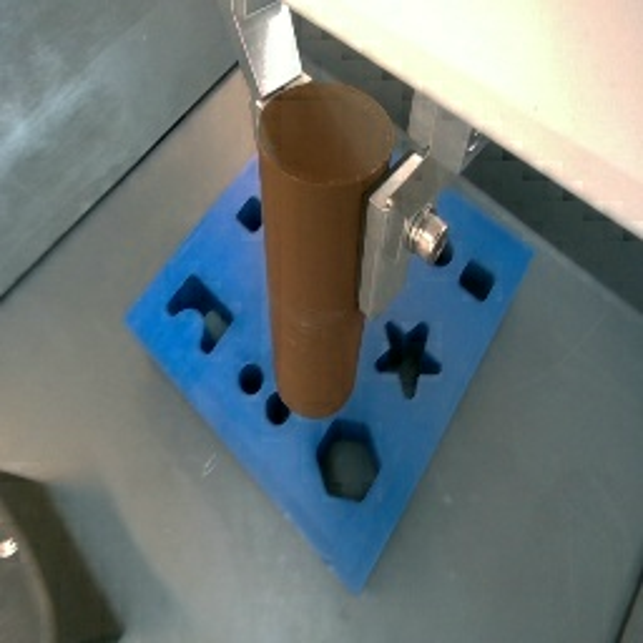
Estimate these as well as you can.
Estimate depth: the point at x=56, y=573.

26.0 cm

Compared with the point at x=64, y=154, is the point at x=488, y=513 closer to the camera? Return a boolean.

true

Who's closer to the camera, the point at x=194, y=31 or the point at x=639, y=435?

the point at x=639, y=435

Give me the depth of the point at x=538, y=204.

34.6 cm

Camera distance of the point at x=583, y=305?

33.4 cm

